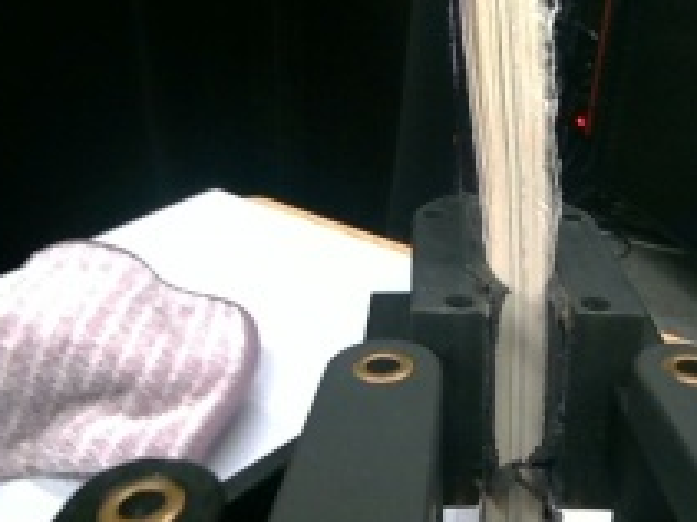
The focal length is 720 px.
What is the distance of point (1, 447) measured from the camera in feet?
1.221

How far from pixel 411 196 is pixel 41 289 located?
3.959ft

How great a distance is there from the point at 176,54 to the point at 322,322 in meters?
1.056

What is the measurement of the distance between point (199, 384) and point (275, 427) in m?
0.050

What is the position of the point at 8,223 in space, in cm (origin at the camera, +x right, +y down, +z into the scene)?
(-54.8, -6.4, 124.3)

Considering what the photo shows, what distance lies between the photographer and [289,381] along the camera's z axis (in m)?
0.436

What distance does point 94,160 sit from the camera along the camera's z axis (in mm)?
1334

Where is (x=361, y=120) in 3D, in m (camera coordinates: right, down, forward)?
(0.031, -0.297, 1.517)

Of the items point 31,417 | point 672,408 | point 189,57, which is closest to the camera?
point 672,408

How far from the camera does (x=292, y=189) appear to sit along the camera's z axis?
1676 millimetres

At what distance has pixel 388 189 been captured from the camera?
155.0cm

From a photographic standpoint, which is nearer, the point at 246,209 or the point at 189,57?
the point at 246,209

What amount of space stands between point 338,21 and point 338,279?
1039 mm

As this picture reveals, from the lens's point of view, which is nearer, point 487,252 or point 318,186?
point 487,252

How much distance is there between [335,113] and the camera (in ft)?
5.083

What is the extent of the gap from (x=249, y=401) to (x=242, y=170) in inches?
48.22

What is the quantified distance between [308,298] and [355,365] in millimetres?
442

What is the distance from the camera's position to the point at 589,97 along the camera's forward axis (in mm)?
1869

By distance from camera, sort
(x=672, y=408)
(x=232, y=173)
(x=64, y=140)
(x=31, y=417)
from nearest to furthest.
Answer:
(x=672, y=408)
(x=31, y=417)
(x=64, y=140)
(x=232, y=173)

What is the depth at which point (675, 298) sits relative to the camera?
1673 mm

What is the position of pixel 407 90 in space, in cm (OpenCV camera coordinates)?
(12.1, -34.0, 141.9)

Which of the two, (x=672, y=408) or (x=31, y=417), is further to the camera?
(x=31, y=417)

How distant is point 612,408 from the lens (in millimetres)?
76
